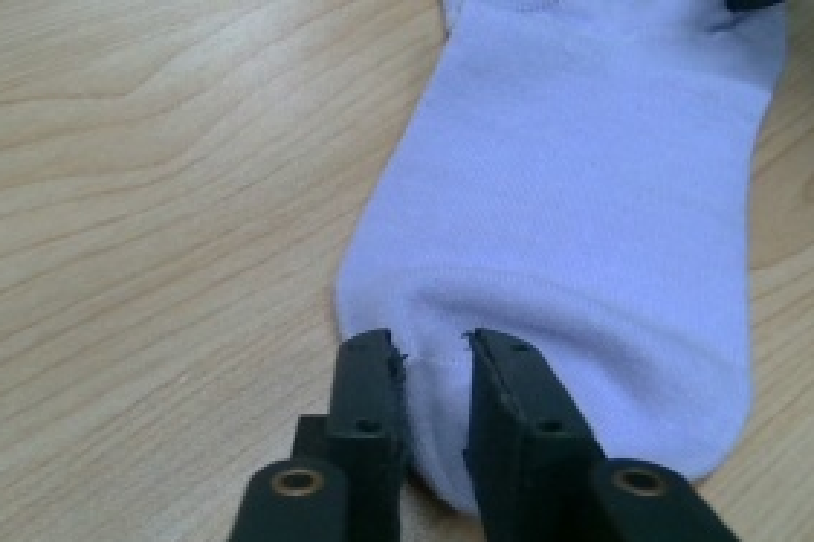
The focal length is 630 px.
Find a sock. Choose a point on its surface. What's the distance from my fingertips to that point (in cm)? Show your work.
Where the fingertips would meet: at (421, 389), depth ≈ 11.4 cm
Sock: at (554, 230), depth ≈ 12.5 cm
Forward = object depth - fingertip depth = 12.5 - 11.4 = 1.1 cm
Right of the fingertips ≈ 2.7 cm
Down from the fingertips ≈ -3.1 cm
Distance = sqrt(forward^2 + right^2 + down^2) = sqrt(1.1^2 + 2.7^2 + (-3.1)^2) = 4.3 cm
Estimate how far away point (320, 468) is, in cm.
7.1
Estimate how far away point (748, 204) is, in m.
0.149
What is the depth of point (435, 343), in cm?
10.5
